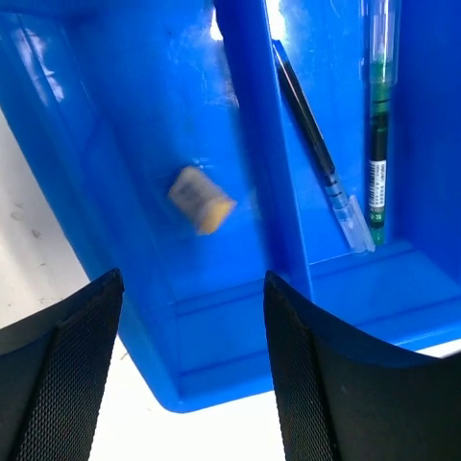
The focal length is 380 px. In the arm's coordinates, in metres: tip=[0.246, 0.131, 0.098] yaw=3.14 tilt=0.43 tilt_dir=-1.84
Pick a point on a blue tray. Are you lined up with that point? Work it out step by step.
Blue tray: pixel (439, 144)
Spot straight below the gripper: (182, 212)
Error right in the image: about 0.136 m
Error up in the image: about 0.037 m
Image right, in the arm's axes = (cos(yaw), sin(yaw)) = (cos(3.14), sin(3.14)) = (-1.000, 0.002)
Image up, in the arm's axes = (-sin(yaw), cos(yaw)) = (-0.002, -1.000)
Move = error right * image right + error up * image up = 0.136 * (-1.000, 0.002) + 0.037 * (-0.002, -1.000) = (-0.136, -0.037) m
New position = tip + move = (0.246, 0.131) + (-0.136, -0.037) = (0.110, 0.094) m
Length of the move = sqrt((-0.136)^2 + (-0.037)^2) = 0.141 m
Lined up (within 0.02 m)? 0.141 >= 0.02, so no
